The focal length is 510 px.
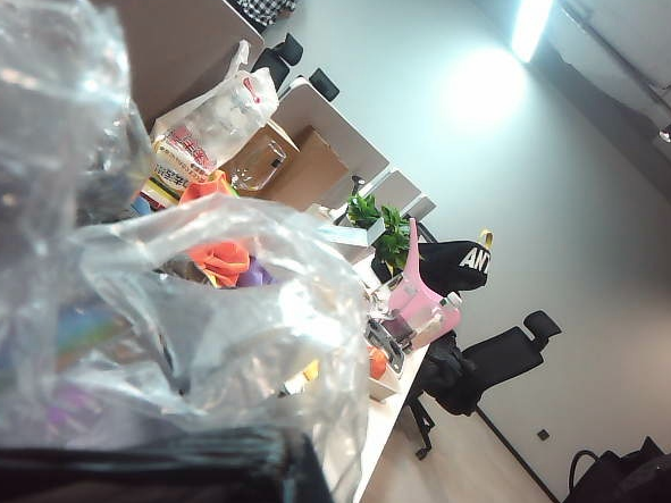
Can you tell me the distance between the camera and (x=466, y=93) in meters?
4.366

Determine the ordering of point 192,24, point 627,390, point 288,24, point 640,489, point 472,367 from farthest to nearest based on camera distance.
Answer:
point 288,24 → point 627,390 → point 472,367 → point 192,24 → point 640,489

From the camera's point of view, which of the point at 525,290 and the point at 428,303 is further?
the point at 525,290

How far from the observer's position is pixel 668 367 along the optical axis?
13.218 ft

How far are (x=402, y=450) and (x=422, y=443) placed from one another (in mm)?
336

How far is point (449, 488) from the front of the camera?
2.986 m

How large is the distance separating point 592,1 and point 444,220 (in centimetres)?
188.0

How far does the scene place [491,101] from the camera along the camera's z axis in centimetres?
432.2

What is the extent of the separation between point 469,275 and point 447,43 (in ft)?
10.195

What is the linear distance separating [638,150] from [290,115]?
3.841 m

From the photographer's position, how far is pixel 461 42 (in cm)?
438.5

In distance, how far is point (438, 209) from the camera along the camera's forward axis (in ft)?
14.447

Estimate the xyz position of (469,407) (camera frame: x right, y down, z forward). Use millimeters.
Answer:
(789, 917, 3048)

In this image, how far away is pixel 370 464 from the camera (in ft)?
2.874

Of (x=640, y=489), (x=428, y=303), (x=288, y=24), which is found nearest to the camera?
(x=640, y=489)

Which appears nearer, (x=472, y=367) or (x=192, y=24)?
(x=192, y=24)

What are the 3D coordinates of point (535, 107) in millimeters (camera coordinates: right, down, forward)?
(1650, -1192, 4246)

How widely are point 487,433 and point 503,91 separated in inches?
113.13

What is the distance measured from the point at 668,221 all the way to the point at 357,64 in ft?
9.352

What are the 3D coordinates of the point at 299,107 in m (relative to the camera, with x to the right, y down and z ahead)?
(-0.084, -0.335, 1.194)

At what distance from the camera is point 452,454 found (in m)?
3.404

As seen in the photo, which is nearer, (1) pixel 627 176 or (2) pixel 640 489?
(2) pixel 640 489

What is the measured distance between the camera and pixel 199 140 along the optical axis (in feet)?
2.853
